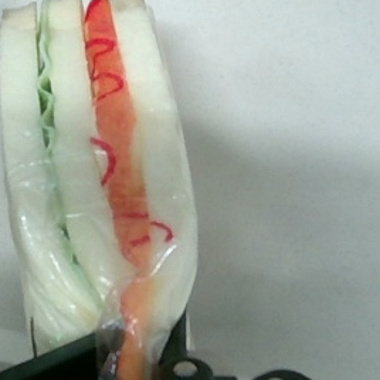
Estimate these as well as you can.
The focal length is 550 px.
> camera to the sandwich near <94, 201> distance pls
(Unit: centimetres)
I'd say 13.3 cm.
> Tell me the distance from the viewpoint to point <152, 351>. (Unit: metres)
Somewhere near 0.123 m.
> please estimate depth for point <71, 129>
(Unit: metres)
Roughly 0.139 m.
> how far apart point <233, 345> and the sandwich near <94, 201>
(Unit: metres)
Straight line: 0.158 m.
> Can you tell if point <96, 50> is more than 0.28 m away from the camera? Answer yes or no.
No
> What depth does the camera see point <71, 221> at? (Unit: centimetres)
Around 13.2 cm.
